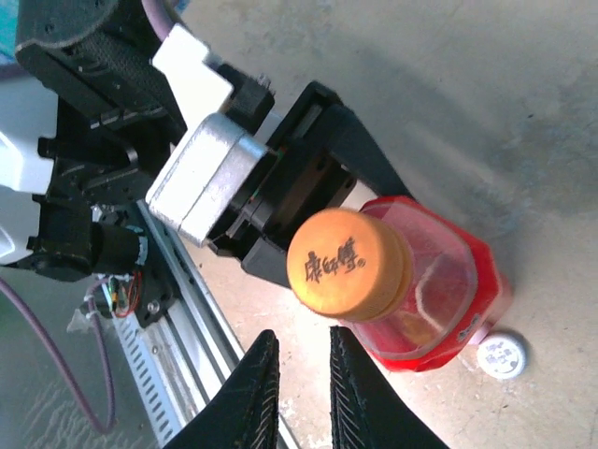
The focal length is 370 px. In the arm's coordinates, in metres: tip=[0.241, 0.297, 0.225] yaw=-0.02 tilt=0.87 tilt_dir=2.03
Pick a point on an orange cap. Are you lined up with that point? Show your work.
Orange cap: pixel (349, 270)
Where the gripper would land if it went straight down: (363, 340)
Offset right in the image: about 0.015 m, after correcting for the viewing angle (in raw pixels, the point is left of the landing spot)
Offset up in the image: about 0.018 m
Image right, in the arm's axes = (cos(yaw), sin(yaw)) = (cos(-0.02), sin(-0.02)) = (1.000, -0.020)
Image up, in the arm's axes = (-sin(yaw), cos(yaw)) = (0.020, 1.000)
Move = offset right * image right + offset up * image up = 0.015 * (1.000, -0.020) + 0.018 * (0.020, 1.000) = (0.015, 0.018) m
New position = tip + move = (0.241, 0.297) + (0.015, 0.018) = (0.256, 0.315) m
Distance to move = sqrt(0.015^2 + 0.018^2) = 0.023 m
Lined up (within 0.02 m)? 0.023 >= 0.02, so no
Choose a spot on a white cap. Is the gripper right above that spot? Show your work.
White cap: pixel (501, 353)
Where the gripper would land if it went straight down: (363, 340)
Offset right in the image: about 0.037 m
Offset up in the image: about -0.015 m
Image right, in the arm's axes = (cos(yaw), sin(yaw)) = (cos(-0.02), sin(-0.02)) = (1.000, -0.020)
Image up, in the arm's axes = (-sin(yaw), cos(yaw)) = (0.020, 1.000)
Move = offset right * image right + offset up * image up = 0.037 * (1.000, -0.020) + (-0.015) * (0.020, 1.000) = (0.037, -0.016) m
New position = tip + move = (0.241, 0.297) + (0.037, -0.016) = (0.278, 0.281) m
Distance to move = sqrt(0.037^2 + (-0.016)^2) = 0.040 m
Lined up (within 0.02 m)? 0.040 >= 0.02, so no
